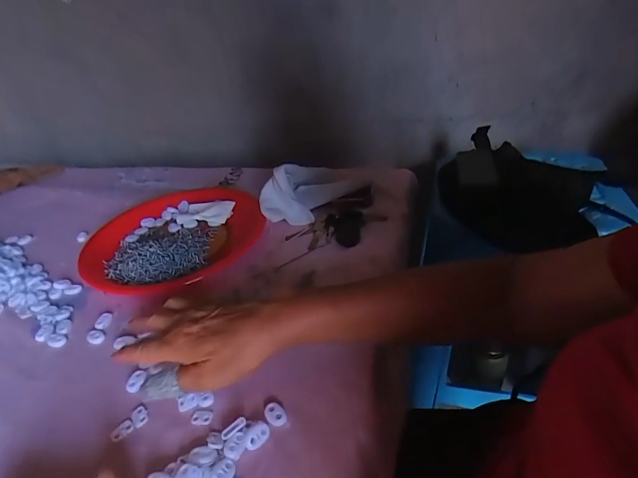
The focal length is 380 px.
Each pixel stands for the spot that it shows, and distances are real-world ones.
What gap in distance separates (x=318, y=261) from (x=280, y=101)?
0.744 m

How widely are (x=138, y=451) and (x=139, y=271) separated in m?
0.232

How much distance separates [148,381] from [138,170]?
60.6 cm

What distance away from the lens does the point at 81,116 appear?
1.143 metres

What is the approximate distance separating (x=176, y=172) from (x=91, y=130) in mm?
643

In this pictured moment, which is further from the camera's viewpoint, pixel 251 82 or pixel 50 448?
pixel 251 82

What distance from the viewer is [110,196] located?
0.722 metres

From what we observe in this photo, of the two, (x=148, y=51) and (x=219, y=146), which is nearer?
(x=148, y=51)

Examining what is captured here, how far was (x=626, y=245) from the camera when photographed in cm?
25.5

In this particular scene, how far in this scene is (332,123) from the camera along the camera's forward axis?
4.137 ft

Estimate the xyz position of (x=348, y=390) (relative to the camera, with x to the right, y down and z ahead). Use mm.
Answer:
(26, 134, 333)

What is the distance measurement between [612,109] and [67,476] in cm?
100.1

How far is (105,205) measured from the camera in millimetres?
691

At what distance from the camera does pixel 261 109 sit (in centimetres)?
109.3

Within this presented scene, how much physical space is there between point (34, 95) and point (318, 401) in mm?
1244

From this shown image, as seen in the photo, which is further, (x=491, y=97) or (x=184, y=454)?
(x=491, y=97)

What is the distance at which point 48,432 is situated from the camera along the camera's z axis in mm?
334

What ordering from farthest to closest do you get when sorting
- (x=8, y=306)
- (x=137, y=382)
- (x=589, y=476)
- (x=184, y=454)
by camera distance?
(x=8, y=306) > (x=137, y=382) > (x=184, y=454) > (x=589, y=476)

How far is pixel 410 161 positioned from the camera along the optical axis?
0.889 m

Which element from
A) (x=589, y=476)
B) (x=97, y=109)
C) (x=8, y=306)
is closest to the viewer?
(x=589, y=476)

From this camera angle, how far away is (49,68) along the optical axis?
3.237 ft

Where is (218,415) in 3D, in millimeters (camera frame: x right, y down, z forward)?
(-89, 155, 332)

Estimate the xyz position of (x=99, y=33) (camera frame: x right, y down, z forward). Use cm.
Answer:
(-47.0, -43.9, 80.7)
